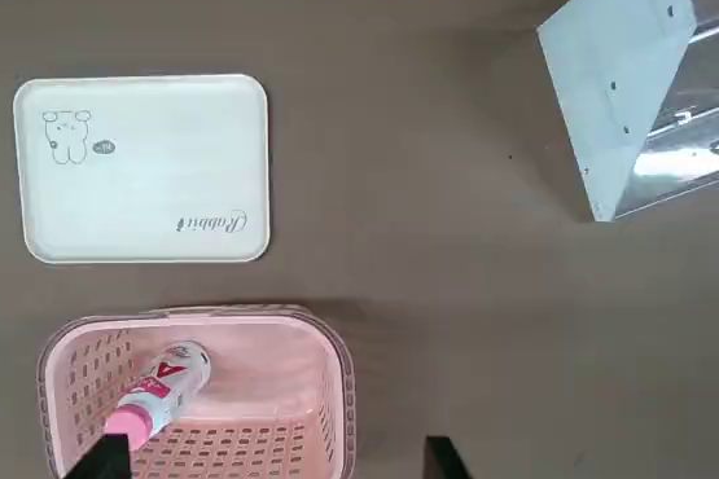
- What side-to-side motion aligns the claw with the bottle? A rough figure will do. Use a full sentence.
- For the fingers to line up with the bottle, the hand should shift 5 inches left.
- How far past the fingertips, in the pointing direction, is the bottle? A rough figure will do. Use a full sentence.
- Projected onto the approach axis, the distance from the fingertips to the bottle comes to 14 inches.
